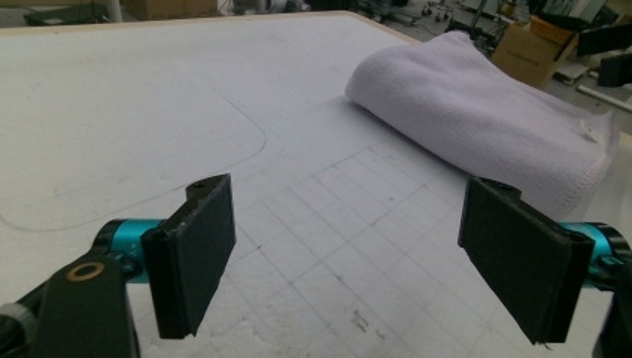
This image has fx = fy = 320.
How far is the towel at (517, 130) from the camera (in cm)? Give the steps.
Actual size ≈ 17.1 cm
Endpoints: (375, 53), (600, 176)
Apparent size = sqrt((600 - 375)^2 + (176 - 53)^2) = 256 px
Distance = focal length * actual size / apparent size = 320 * 17.1 / 256 = 21.4 cm
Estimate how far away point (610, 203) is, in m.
0.245
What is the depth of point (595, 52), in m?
0.314
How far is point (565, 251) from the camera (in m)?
0.063
